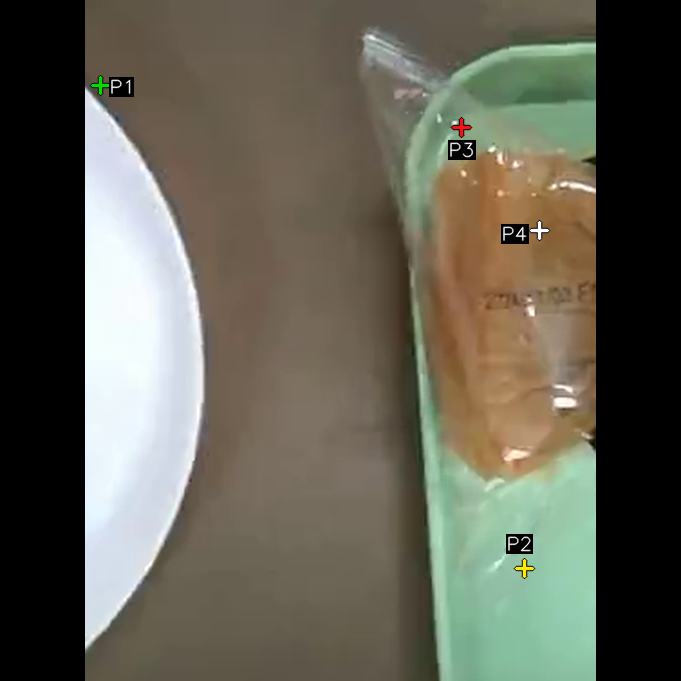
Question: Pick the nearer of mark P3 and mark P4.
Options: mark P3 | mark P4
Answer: mark P4

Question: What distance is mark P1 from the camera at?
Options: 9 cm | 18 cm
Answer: 18 cm

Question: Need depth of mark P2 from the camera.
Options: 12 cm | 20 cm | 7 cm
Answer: 20 cm

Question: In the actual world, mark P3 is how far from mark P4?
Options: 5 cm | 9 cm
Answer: 5 cm

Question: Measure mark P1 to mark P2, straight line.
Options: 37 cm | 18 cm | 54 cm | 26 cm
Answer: 18 cm

